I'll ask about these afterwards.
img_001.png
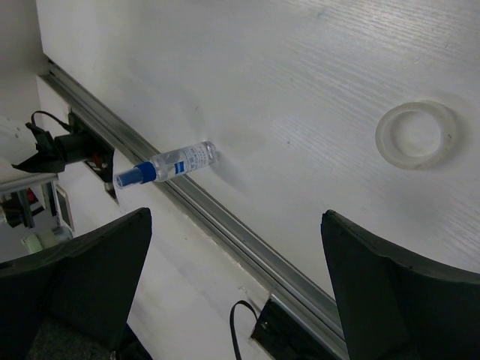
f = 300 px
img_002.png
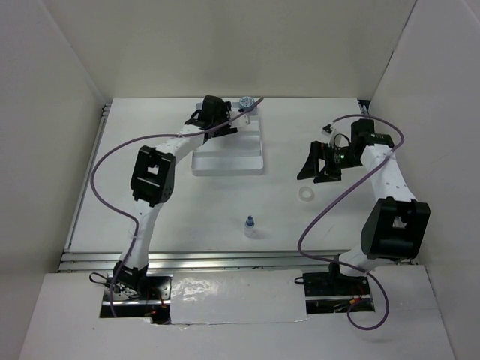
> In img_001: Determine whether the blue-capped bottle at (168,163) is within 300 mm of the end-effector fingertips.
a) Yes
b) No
a
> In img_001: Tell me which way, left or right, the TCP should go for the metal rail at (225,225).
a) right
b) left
b
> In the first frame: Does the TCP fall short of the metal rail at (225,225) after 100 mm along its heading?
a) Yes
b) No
a
